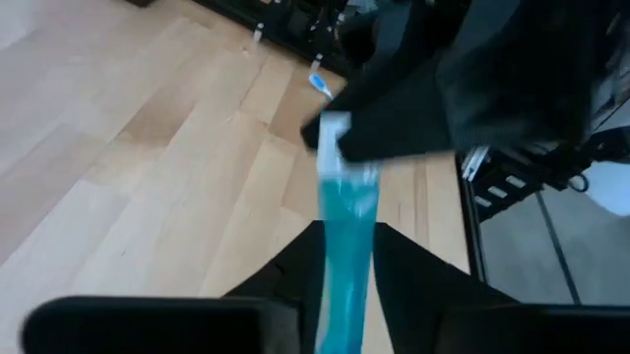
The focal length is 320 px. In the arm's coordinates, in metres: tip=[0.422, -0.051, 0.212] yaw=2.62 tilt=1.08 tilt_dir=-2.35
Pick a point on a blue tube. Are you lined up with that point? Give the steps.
Blue tube: at (344, 245)
Where the gripper would land if lowered vertically: (347, 235)
Error right in the picture ≈ 0.001 m
Error up in the picture ≈ -0.003 m
Picture right, in the arm's axes = (cos(yaw), sin(yaw)) = (cos(2.62), sin(2.62)) = (-0.867, 0.498)
Picture up, in the arm's axes = (-sin(yaw), cos(yaw)) = (-0.498, -0.867)
Move = error right * picture right + error up * picture up = 0.001 * (-0.867, 0.498) + (-0.003) * (-0.498, -0.867) = (0.001, 0.003) m
Target = tip + move = (0.422, -0.051) + (0.001, 0.003) = (0.423, -0.048) m
Length of the move = sqrt(0.001^2 + 0.003^2) = 0.003 m
Lined up (within 0.02 m)? 0.003 < 0.02, so yes
